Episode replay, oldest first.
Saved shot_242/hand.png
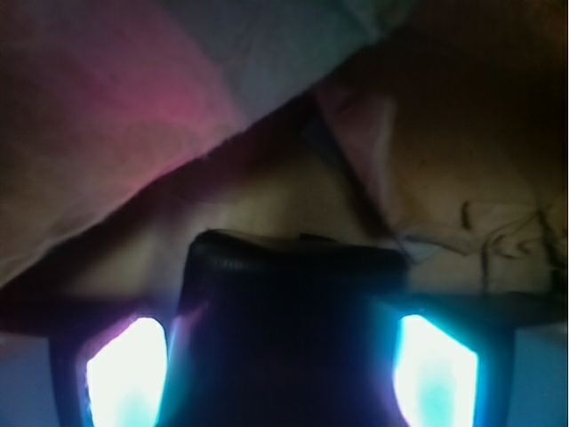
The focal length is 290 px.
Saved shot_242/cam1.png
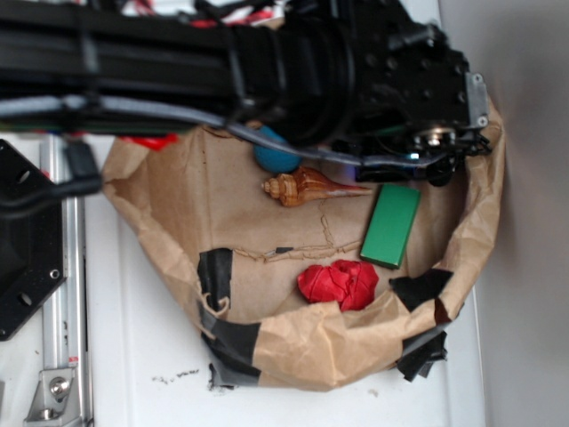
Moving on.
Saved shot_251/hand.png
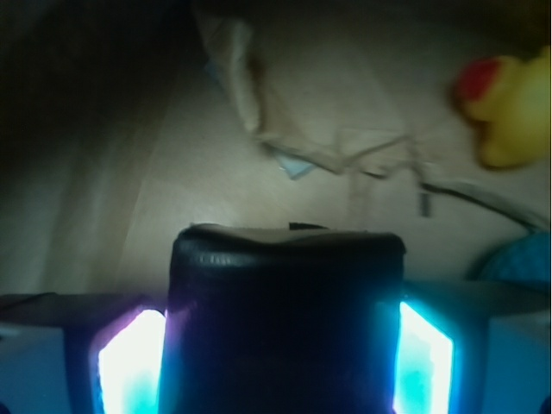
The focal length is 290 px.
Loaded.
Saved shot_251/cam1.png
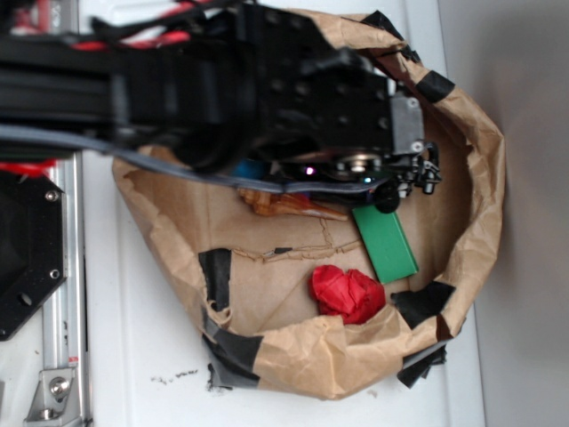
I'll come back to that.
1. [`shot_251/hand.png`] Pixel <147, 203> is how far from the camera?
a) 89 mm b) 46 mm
a
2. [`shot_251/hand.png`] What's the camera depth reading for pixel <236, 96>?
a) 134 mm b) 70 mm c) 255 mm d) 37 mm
b
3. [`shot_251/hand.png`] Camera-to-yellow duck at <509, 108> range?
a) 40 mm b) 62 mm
b
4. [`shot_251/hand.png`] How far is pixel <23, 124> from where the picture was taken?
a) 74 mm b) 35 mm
a
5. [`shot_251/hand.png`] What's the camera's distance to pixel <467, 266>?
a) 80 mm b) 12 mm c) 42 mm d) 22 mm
a
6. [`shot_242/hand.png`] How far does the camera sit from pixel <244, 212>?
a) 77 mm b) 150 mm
a
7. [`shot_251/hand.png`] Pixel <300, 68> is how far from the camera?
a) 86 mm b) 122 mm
a
